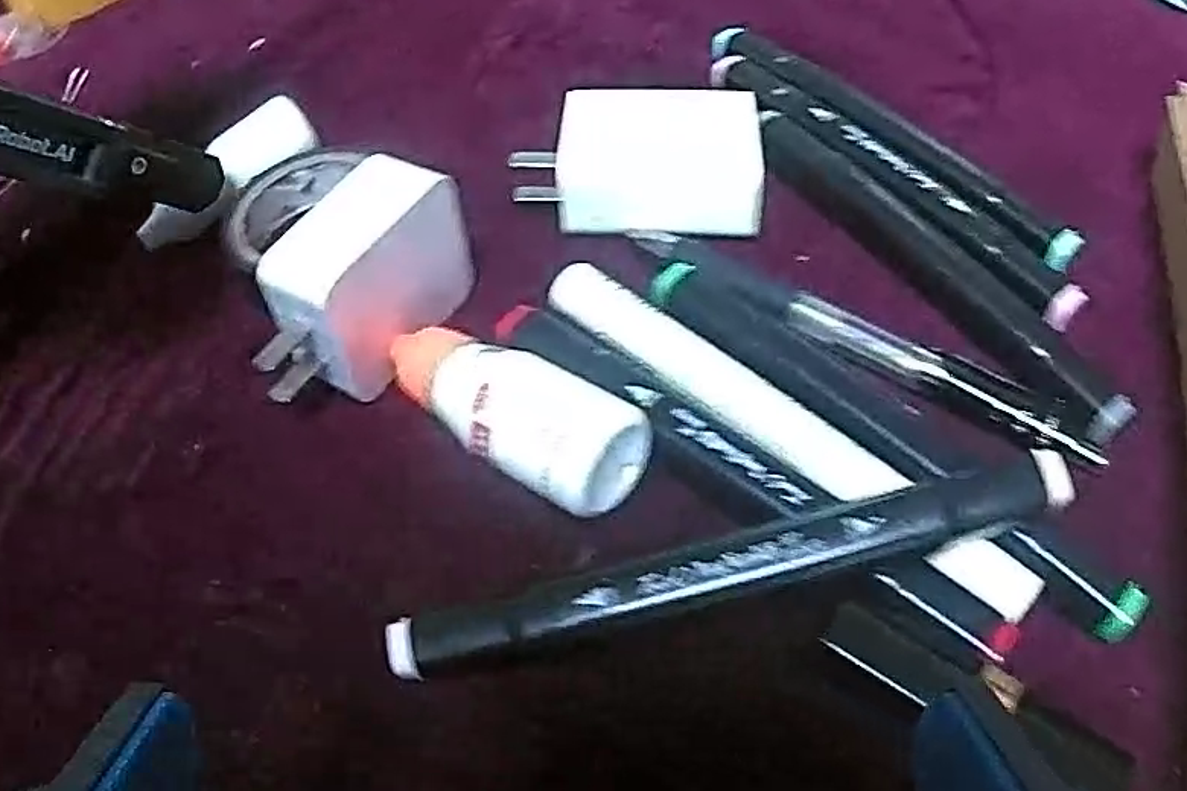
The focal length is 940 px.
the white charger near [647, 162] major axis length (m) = 0.075
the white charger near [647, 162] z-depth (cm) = 25.9
